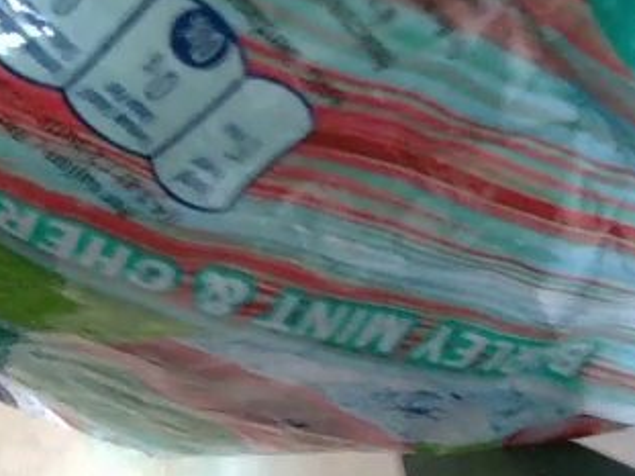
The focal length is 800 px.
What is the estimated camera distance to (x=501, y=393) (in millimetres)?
92

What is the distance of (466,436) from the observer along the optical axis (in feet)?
0.317

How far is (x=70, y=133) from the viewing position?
6.9 centimetres

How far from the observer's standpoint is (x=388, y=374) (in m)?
0.089

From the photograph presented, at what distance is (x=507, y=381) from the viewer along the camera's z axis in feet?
0.297

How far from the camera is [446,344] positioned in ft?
0.284

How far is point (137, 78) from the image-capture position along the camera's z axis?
67 millimetres

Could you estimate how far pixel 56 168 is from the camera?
0.232 ft

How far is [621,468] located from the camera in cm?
9.6
